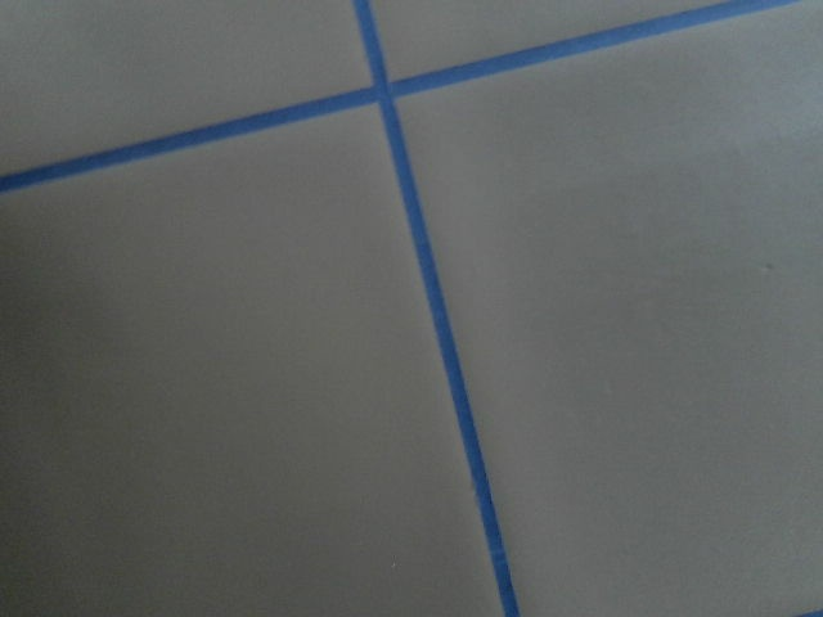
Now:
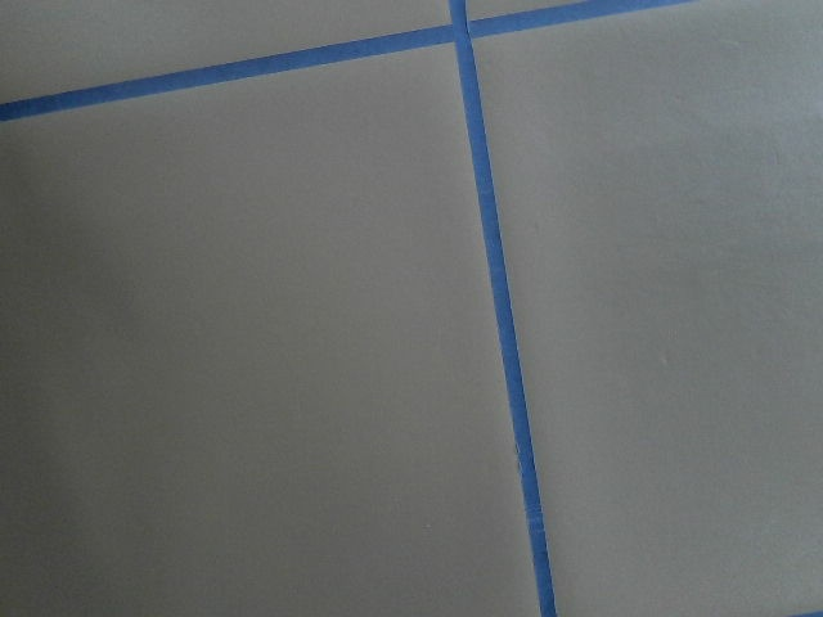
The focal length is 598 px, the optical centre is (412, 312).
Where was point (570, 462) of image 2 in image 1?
[525, 495]
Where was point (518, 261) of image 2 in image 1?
[459, 306]
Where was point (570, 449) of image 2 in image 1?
[524, 482]
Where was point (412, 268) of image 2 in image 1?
[357, 320]
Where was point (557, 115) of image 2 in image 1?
[484, 164]
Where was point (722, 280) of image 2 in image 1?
[656, 309]
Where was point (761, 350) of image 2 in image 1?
[700, 373]
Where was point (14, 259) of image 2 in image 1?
out of view
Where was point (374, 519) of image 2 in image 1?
[340, 566]
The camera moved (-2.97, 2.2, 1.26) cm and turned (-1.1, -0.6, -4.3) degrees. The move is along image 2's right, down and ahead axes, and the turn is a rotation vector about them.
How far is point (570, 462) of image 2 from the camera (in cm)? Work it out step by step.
Same point in image 1: (525, 495)
Lens distortion: small
With the camera's turn undone = (525, 495) rotated by (1.1, 0.6, 4.3) degrees = (517, 491)
Disparity in x = 517 - 570 = -53 px
Pixels from centre = 517 - 412 = 105 px
Depth = (focal length * move right - pixels from centre * move ahead) / disparity = (598 * (-2.97) - 105 * 1.26) / (-53) = (-1776.06 - 132.3) / (-53) = -1908.36 / (-53) = 36.0 cm
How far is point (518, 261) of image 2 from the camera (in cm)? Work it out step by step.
Same point in image 1: (459, 306)
Lens distortion: small
With the camera's turn undone = (459, 306) rotated by (1.1, 0.6, 4.3) degrees = (466, 298)
Disparity in x = 466 - 518 = -52 px
Pixels from centre = 466 - 412 = 54 px
Depth = (focal length * move right - pixels from centre * move ahead) / disparity = (598 * (-2.97) - 54 * 1.26) / (-52) = (-1776.06 - 68.04) / (-52) = -1844.1 / (-52) = 35.5 cm
